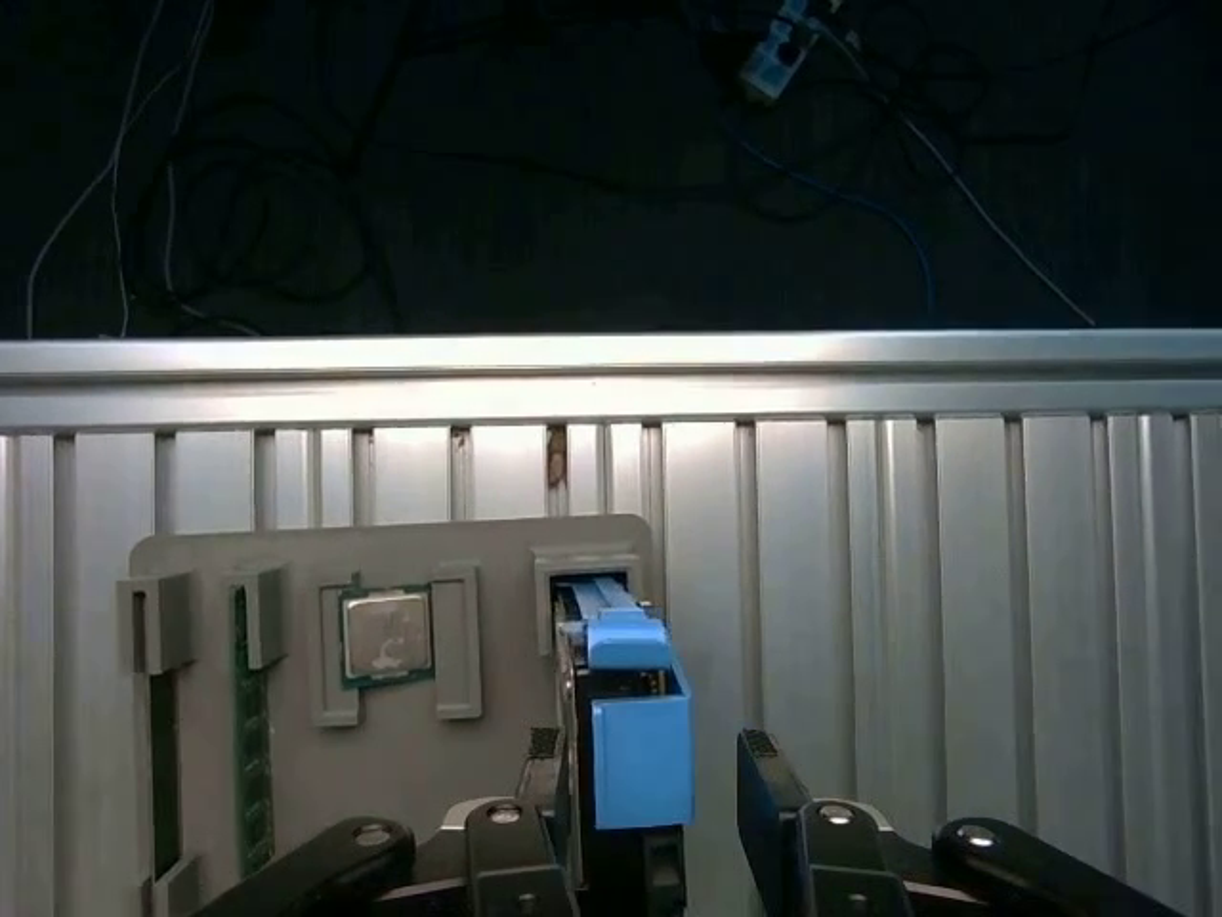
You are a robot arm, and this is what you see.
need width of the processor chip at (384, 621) 33 mm
